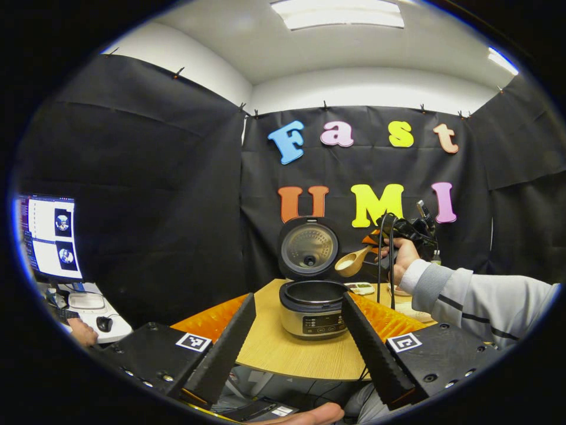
[request] distance camera the rice cooker @ <313, 308>
[reply] around 16 inches
[request] Camera-to-point <265, 168> range?
[reply] around 49 inches
[request] Point <265, 168> is how far from the rice cooker @ <313, 308>?
[reply] around 41 inches
